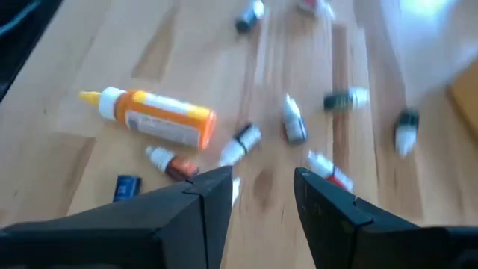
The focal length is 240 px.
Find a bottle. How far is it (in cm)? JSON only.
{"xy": [180, 122], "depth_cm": 19.8}
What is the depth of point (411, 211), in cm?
22.6
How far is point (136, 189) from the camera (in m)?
0.192
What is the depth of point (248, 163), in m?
0.226
